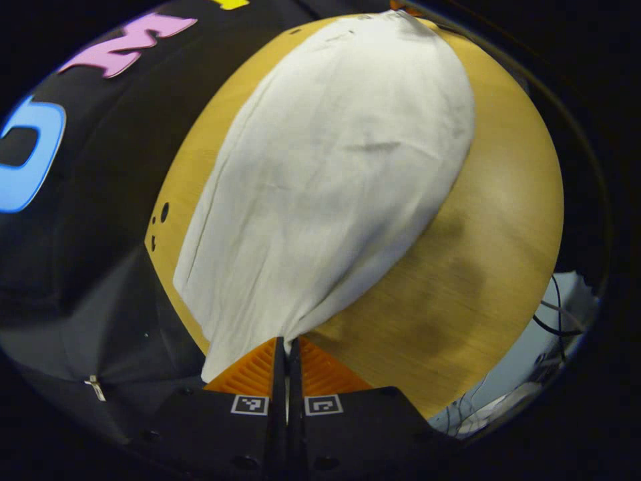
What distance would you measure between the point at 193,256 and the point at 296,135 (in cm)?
24.4

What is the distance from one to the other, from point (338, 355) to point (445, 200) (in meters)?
0.145

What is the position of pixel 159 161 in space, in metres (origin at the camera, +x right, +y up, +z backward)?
(-0.435, 0.260, -0.432)

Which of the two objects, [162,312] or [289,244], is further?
[162,312]

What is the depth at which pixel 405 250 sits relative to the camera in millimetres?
135

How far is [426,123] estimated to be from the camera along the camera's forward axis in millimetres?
126

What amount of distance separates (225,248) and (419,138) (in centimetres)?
23.6

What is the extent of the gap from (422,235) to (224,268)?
0.207 m

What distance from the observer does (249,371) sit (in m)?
0.086

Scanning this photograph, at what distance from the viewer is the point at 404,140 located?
133mm

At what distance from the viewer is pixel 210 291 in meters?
0.236

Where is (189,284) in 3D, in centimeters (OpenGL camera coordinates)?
(-19.6, -7.6, -27.5)

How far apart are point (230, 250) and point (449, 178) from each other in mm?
228

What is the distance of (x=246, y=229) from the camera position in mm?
218

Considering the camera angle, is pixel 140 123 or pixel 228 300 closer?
pixel 228 300

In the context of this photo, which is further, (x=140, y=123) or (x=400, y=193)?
(x=140, y=123)

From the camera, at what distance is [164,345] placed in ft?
1.411

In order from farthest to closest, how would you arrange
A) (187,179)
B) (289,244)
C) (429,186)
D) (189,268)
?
(187,179) > (189,268) > (289,244) > (429,186)

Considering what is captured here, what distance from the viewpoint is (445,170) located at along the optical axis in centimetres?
12.0

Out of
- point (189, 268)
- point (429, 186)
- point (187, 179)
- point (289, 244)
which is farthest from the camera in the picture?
point (187, 179)

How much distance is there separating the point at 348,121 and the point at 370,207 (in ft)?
0.336

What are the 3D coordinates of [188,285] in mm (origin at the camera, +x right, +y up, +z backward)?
(-201, -79, -276)

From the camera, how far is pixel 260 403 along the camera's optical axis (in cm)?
5.6
